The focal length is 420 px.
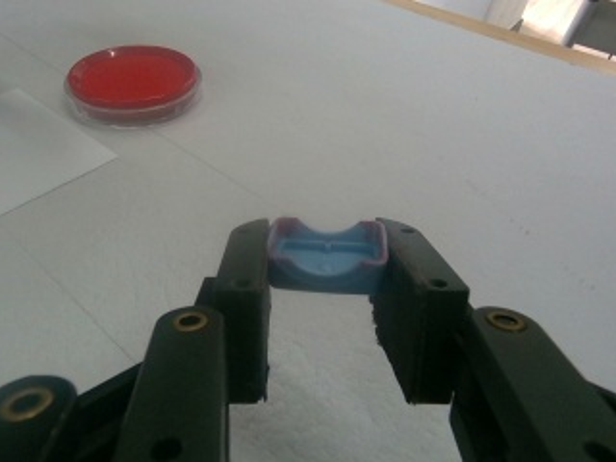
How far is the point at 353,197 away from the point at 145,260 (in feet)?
0.338

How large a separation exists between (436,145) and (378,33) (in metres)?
0.161

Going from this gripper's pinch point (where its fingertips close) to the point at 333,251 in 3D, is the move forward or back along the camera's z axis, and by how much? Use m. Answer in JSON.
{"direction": "back", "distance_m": 0.030}

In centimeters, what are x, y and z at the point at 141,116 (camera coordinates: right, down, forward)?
(-9.4, -6.5, 23.0)

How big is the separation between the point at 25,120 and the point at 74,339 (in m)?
0.154

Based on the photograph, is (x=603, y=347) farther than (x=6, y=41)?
No

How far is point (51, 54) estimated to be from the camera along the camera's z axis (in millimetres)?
283

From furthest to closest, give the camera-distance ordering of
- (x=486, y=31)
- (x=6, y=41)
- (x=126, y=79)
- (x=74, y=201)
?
(x=486, y=31) > (x=6, y=41) > (x=126, y=79) > (x=74, y=201)

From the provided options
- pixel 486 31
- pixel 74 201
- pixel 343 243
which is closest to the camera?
pixel 343 243

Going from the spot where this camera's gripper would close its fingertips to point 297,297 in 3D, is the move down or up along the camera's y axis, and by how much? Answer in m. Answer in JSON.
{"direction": "down", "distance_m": 0.020}

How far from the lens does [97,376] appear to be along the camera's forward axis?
135 mm

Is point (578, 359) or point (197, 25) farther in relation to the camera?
point (197, 25)

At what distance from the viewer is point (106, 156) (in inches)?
8.40

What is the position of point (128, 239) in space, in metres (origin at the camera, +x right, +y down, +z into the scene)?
(-0.078, 0.004, 0.177)

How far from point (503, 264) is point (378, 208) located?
0.199 feet

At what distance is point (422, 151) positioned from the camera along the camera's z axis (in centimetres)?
24.5

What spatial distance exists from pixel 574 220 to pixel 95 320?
22.5 cm

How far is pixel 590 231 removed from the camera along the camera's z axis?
0.211 m

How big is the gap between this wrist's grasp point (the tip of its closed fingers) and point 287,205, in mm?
93

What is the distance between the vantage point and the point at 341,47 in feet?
1.098

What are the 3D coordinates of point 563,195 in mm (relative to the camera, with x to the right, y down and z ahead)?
(135, -19, 229)

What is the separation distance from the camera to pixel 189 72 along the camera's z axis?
253 millimetres

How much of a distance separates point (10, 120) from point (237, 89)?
0.135 meters

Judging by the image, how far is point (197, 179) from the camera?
208 millimetres

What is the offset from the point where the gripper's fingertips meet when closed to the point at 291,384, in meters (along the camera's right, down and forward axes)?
(-0.008, 0.046, 0.029)

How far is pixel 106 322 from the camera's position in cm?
14.9

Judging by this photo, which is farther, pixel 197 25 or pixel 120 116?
pixel 197 25
